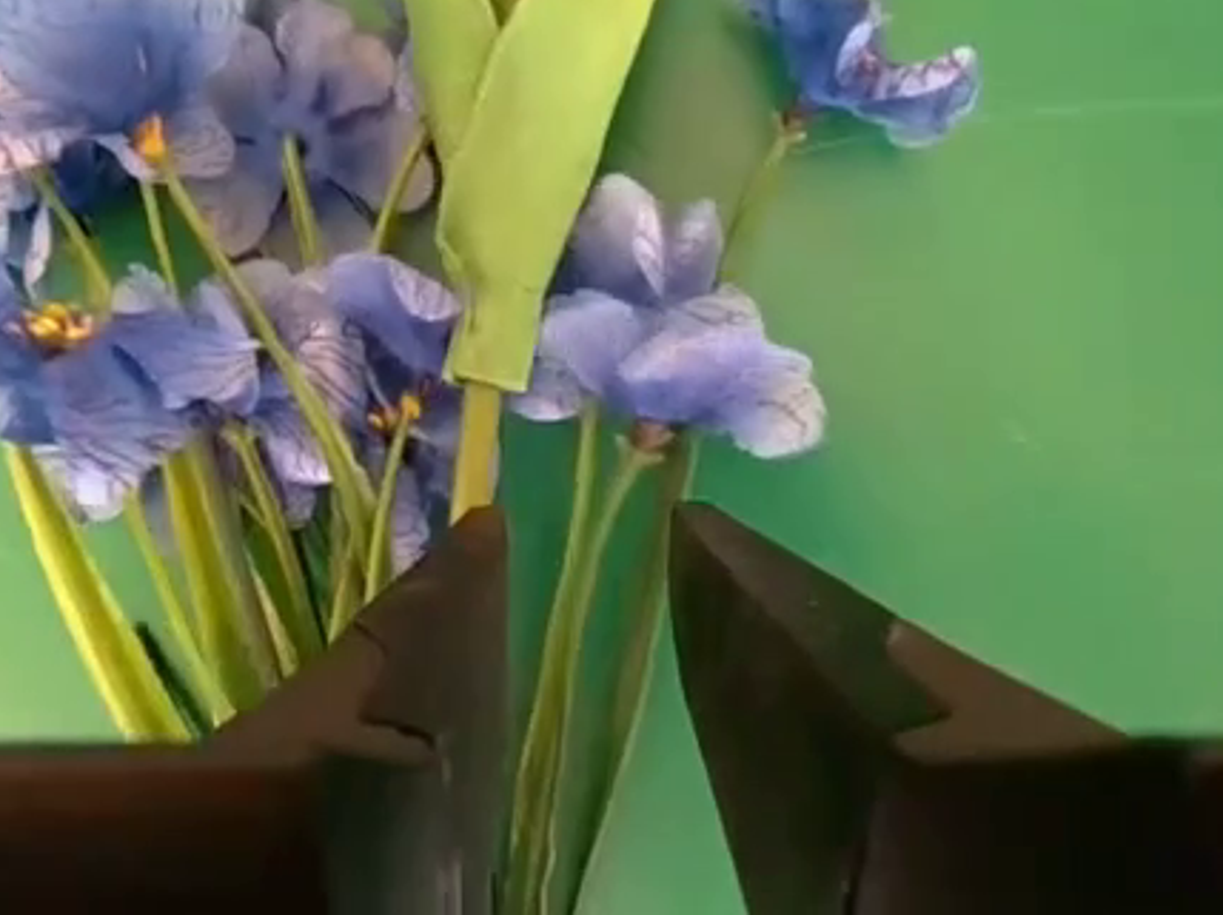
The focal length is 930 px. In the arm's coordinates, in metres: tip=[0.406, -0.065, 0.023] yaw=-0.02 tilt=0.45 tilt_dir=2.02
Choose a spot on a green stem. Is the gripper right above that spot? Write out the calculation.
Green stem: pixel (295, 158)
Spot straight below the gripper: (585, 539)
Error right in the picture ≈ -0.037 m
Error up in the picture ≈ 0.050 m
Picture right, in the arm's axes = (cos(yaw), sin(yaw)) = (cos(-0.02), sin(-0.02)) = (1.000, -0.020)
Picture up, in the arm's axes = (-sin(yaw), cos(yaw)) = (0.020, 1.000)
Move = error right * picture right + error up * picture up = -0.037 * (1.000, -0.020) + 0.050 * (0.020, 1.000) = (-0.036, 0.051) m
New position = tip + move = (0.406, -0.065) + (-0.036, 0.051) = (0.370, -0.014) m
Length of the move = sqrt((-0.036)^2 + 0.051^2) = 0.062 m
Lined up (within 0.02 m)? 0.062 >= 0.02, so no
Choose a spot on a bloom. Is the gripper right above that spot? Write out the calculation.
Bloom: pixel (808, 4)
Spot straight below the gripper: (585, 539)
Error right in the picture ≈ 0.030 m
Error up in the picture ≈ 0.071 m
Picture right, in the arm's axes = (cos(yaw), sin(yaw)) = (cos(-0.02), sin(-0.02)) = (1.000, -0.020)
Picture up, in the arm's axes = (-sin(yaw), cos(yaw)) = (0.020, 1.000)
Move = error right * picture right + error up * picture up = 0.030 * (1.000, -0.020) + 0.071 * (0.020, 1.000) = (0.031, 0.070) m
New position = tip + move = (0.406, -0.065) + (0.031, 0.070) = (0.437, 0.005) m
Length of the move = sqrt(0.031^2 + 0.070^2) = 0.077 m
Lined up (within 0.02 m)? 0.077 >= 0.02, so no
